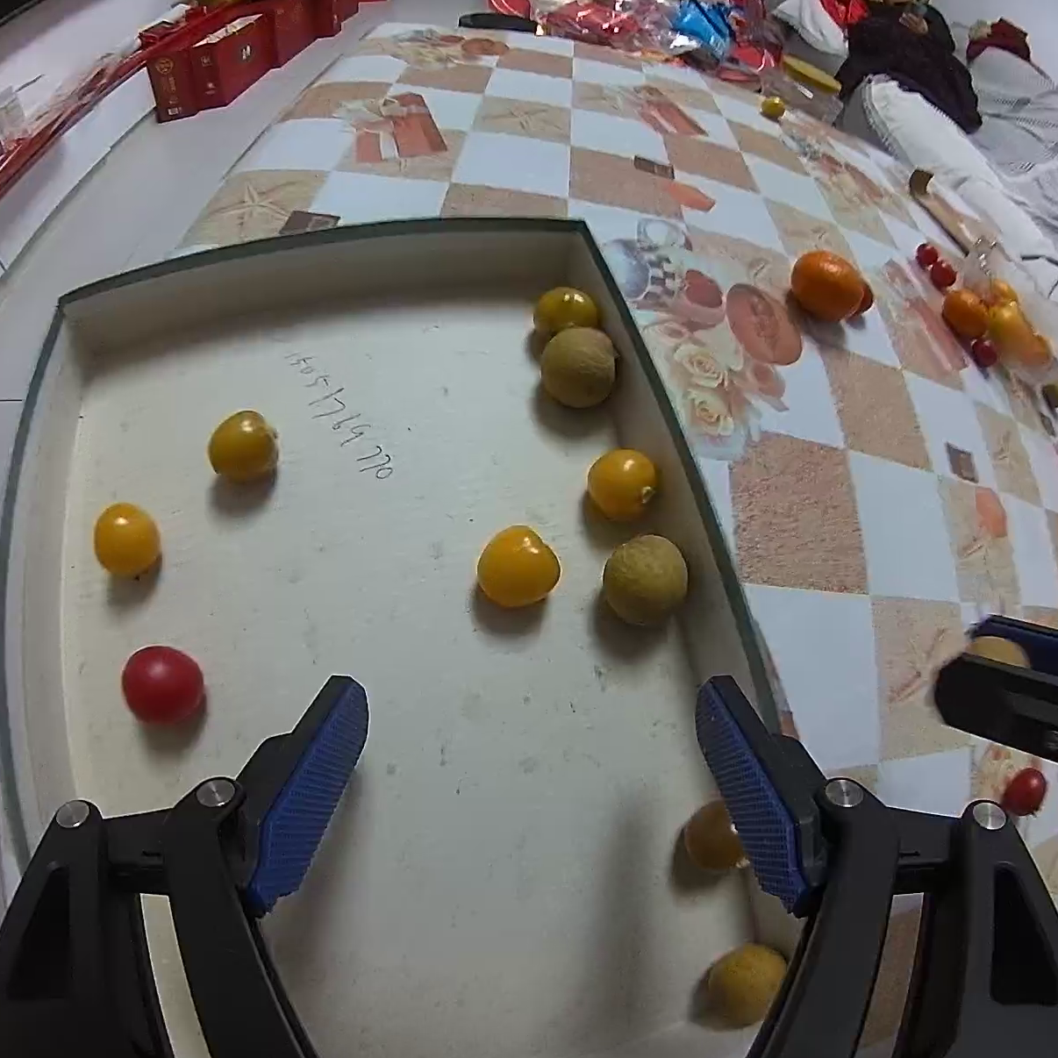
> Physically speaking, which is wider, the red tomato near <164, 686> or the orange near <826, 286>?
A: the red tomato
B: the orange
B
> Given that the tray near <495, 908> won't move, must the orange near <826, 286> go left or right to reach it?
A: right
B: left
B
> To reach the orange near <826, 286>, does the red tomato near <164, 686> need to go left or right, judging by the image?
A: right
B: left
A
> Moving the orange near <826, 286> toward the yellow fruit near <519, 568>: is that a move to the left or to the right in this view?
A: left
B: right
A
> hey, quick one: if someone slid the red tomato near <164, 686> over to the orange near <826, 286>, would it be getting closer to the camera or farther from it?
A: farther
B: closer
A
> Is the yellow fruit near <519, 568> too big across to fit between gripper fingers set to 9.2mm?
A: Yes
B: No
A
